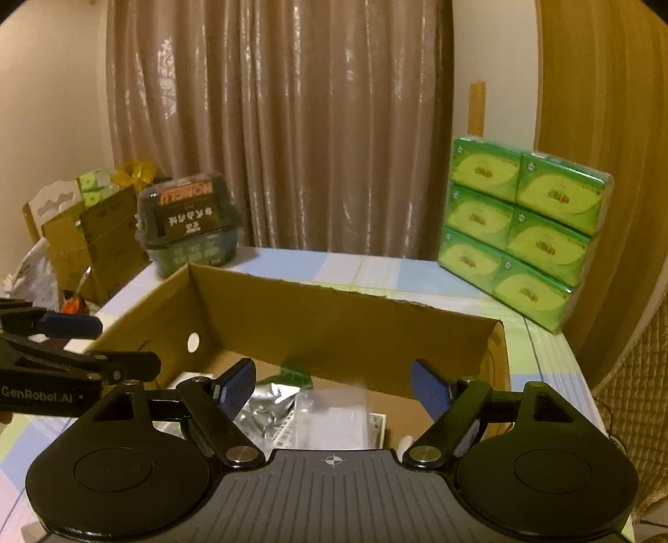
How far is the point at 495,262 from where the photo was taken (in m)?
0.447

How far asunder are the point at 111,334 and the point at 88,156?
5.902 feet

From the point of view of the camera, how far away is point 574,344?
62.1 centimetres

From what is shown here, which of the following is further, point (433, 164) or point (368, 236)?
point (368, 236)

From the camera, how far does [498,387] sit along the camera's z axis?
18.6 centimetres

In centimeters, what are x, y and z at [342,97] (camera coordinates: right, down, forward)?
(4.5, -79.8, 113.3)

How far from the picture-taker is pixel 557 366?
334 mm

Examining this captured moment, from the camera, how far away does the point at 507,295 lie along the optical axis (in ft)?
1.443

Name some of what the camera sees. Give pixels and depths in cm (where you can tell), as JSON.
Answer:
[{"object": "clear plastic container", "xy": [330, 414]}, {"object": "open cardboard box", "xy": [334, 326], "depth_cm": 29.5}]

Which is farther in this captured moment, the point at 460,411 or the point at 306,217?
the point at 306,217

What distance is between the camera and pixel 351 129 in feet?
3.931

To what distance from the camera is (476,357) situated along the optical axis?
0.834 feet

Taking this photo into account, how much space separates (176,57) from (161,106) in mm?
269

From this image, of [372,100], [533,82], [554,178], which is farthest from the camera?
[372,100]

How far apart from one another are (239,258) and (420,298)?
35.2cm

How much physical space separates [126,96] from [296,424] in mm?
1901

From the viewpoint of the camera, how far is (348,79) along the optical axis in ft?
3.528

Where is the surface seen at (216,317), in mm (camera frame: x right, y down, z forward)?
(-138, 35, 353)
